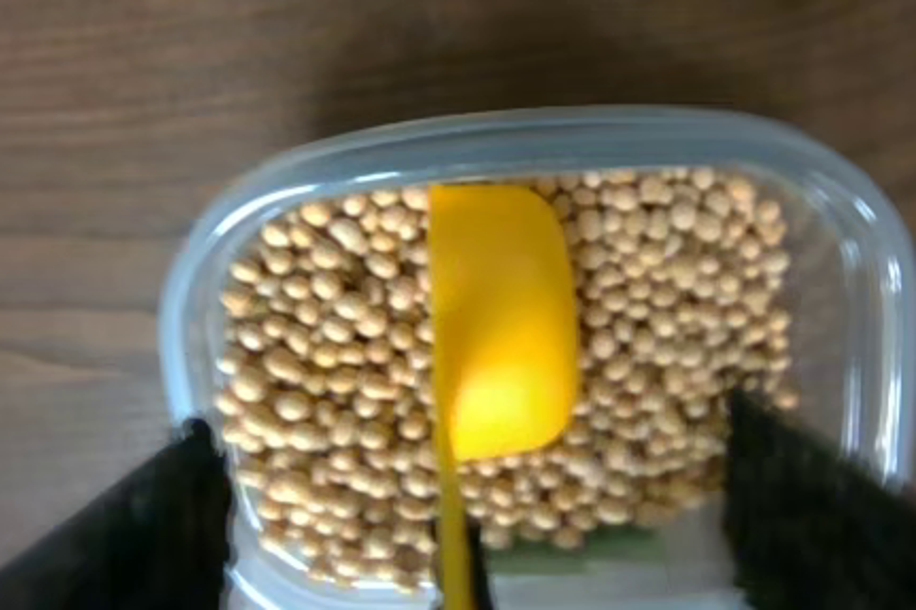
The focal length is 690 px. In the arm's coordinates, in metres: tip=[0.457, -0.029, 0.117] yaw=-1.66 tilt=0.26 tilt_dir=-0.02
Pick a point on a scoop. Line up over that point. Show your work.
Scoop: pixel (506, 341)
Going straight down, the gripper lands at: (459, 356)
Gap right in the image ≈ 0.010 m
Gap up in the image ≈ 0.002 m
Image right, in the arm's axes = (cos(yaw), sin(yaw)) = (cos(-1.66), sin(-1.66)) = (-0.089, -0.996)
Image up, in the arm's axes = (-sin(yaw), cos(yaw)) = (0.996, -0.089)
Move = gap right × image right + gap up × image up = 0.010 × (-0.089, -0.996) + 0.002 × (0.996, -0.089) = (0.001, -0.010) m
Goal = tip + move = (0.457, -0.029) + (0.001, -0.010) = (0.458, -0.039) m
Distance to move = √(0.001² + (-0.010)²) = 0.010 m
Already lined up (within 0.02 m)? 0.010 < 0.02, so yes
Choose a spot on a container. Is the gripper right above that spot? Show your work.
Container: pixel (851, 292)
Going straight down, the gripper lands at: (459, 356)
Gap right in the image ≈ 0.085 m
Gap up in the image ≈ 0.011 m
Image right, in the arm's axes = (cos(yaw), sin(yaw)) = (cos(-1.66), sin(-1.66)) = (-0.089, -0.996)
Image up, in the arm's axes = (-sin(yaw), cos(yaw)) = (0.996, -0.089)
Move = gap right × image right + gap up × image up = 0.085 × (-0.089, -0.996) + 0.011 × (0.996, -0.089) = (0.003, -0.086) m
Goal = tip + move = (0.457, -0.029) + (0.003, -0.086) = (0.460, -0.115) m
Distance to move = √(0.003² + (-0.086)²) = 0.086 m
Lined up (within 0.02 m)? 0.086 ≥ 0.02, so no
